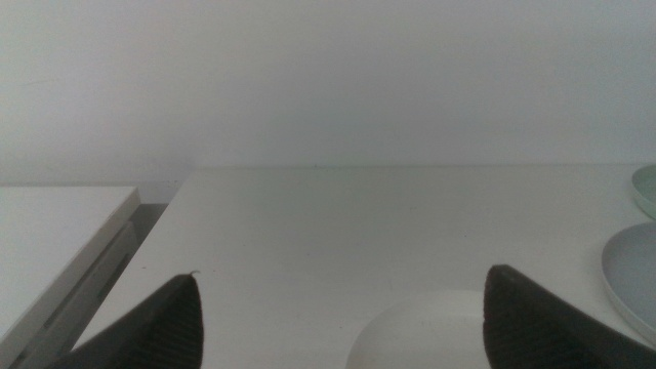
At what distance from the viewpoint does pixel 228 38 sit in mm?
571

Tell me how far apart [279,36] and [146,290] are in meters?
0.331

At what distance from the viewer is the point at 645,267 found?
429 millimetres

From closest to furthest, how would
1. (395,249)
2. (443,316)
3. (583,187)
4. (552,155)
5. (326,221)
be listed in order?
(443,316) < (395,249) < (326,221) < (583,187) < (552,155)

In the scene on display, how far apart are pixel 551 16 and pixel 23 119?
68.6cm

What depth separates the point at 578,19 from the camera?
1.811 ft

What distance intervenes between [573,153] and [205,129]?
1.634 feet

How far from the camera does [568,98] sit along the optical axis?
0.597 m

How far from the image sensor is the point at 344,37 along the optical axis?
56.6 cm

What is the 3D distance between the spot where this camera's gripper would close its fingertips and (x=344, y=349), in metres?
0.250

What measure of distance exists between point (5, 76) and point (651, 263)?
0.765 metres

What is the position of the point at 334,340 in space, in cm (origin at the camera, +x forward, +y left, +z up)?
(35.8, -0.5, -12.0)

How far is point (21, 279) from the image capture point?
0.439 m

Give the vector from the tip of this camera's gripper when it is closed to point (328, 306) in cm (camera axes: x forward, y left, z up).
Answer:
(27.4, 0.3, -7.3)

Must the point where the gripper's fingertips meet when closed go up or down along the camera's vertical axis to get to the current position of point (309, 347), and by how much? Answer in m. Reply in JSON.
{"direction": "down", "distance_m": 0.093}

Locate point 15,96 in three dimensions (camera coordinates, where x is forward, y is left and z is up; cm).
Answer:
(61.1, 40.9, 11.5)

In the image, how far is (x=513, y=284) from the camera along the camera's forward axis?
0.104 metres

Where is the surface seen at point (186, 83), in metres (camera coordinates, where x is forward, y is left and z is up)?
(0.598, 0.182, 0.130)

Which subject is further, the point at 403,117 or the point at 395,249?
the point at 403,117

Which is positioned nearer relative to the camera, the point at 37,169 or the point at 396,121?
the point at 396,121

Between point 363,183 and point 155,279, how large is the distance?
0.281 m

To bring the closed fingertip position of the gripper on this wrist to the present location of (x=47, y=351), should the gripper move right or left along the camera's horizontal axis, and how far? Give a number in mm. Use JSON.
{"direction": "left", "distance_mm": 254}

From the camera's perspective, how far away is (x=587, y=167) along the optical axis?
2.073 feet

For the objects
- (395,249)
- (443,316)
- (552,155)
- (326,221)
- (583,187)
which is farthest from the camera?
(552,155)

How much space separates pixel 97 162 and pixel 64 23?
0.187 meters

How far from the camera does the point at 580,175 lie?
0.610m
